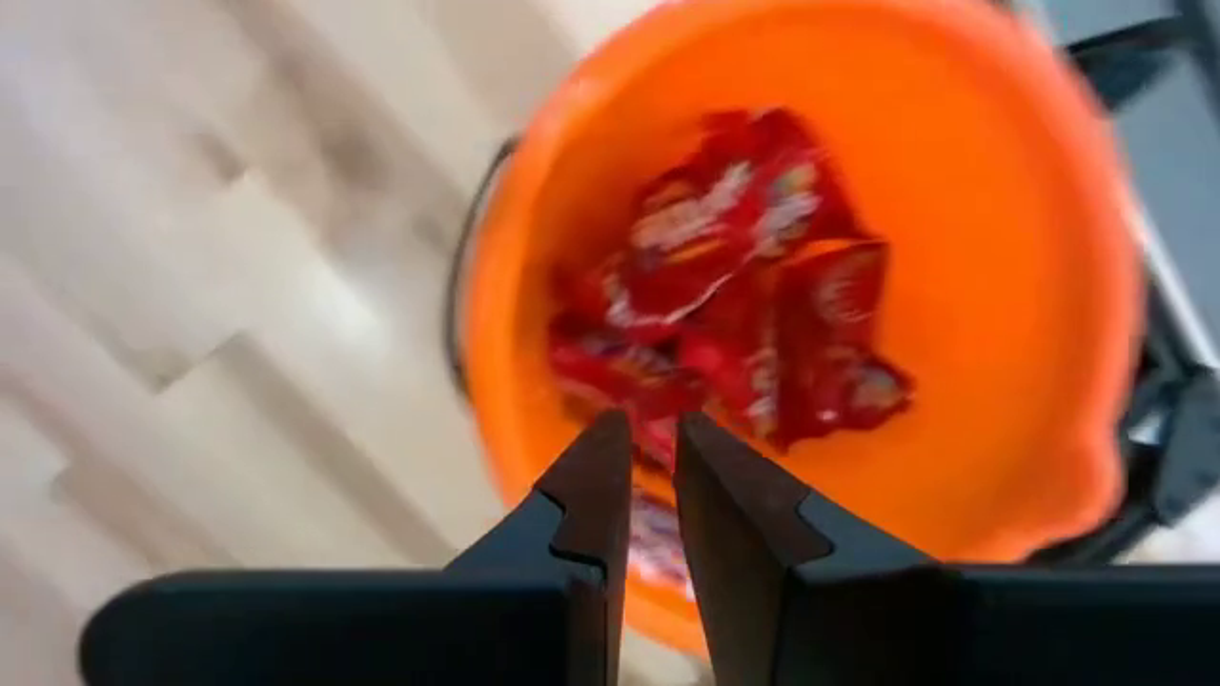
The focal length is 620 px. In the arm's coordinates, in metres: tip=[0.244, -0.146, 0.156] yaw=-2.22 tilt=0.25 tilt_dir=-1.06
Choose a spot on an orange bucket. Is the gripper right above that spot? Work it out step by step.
Orange bucket: pixel (946, 107)
Spot straight below the gripper: (606, 352)
Error right in the image ≈ 0.085 m
Error up in the image ≈ 0.072 m
Image right, in the arm's axes = (cos(yaw), sin(yaw)) = (cos(-2.22), sin(-2.22)) = (-0.605, -0.797)
Image up, in the arm's axes = (-sin(yaw), cos(yaw)) = (0.797, -0.605)
Move = error right · image right + error up · image up = 0.085 · (-0.605, -0.797) + 0.072 · (0.797, -0.605) = (0.006, -0.111) m
Goal = tip + move = (0.244, -0.146) + (0.006, -0.111) = (0.250, -0.257) m
Length of the move = √(0.006² + (-0.111)²) = 0.111 m
Lined up (within 0.02 m)? 0.111 ≥ 0.02, so no
